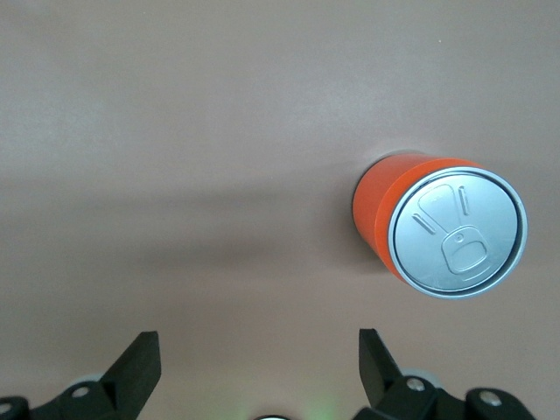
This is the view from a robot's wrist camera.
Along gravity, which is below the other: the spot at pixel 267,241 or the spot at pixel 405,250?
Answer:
the spot at pixel 267,241
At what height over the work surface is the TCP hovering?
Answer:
about 45.5 centimetres
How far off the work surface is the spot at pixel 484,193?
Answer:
about 20.2 centimetres
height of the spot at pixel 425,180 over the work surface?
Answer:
about 20.1 centimetres
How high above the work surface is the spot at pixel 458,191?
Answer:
about 20.3 centimetres
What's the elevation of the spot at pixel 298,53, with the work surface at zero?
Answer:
about 0.0 centimetres
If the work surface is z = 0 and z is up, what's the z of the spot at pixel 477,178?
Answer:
about 20.2 centimetres
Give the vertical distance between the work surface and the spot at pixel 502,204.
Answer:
about 20.1 centimetres
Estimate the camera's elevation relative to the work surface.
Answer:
about 60.3 centimetres
